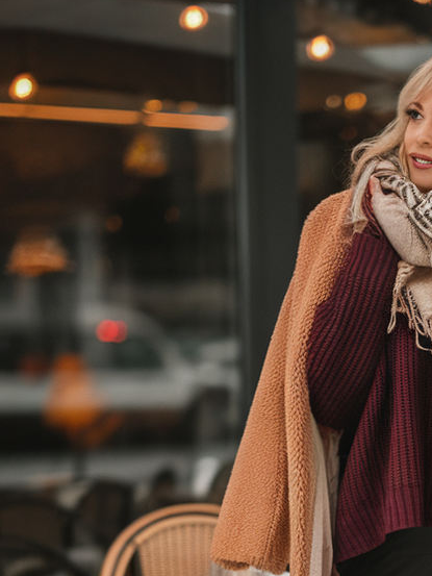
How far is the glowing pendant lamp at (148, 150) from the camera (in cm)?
875.4
